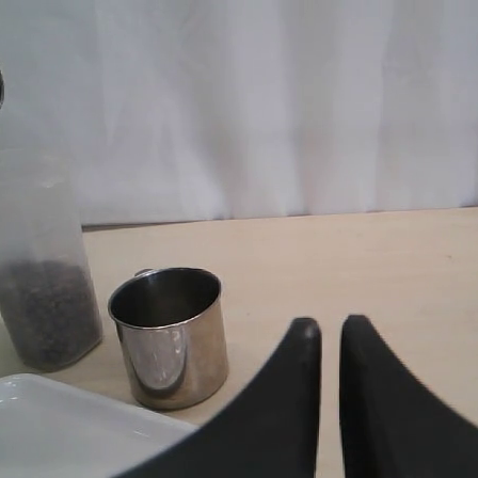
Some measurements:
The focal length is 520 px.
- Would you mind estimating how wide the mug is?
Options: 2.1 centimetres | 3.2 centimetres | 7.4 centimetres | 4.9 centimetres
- 7.4 centimetres
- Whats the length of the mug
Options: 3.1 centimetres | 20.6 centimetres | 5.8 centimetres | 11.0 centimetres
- 11.0 centimetres
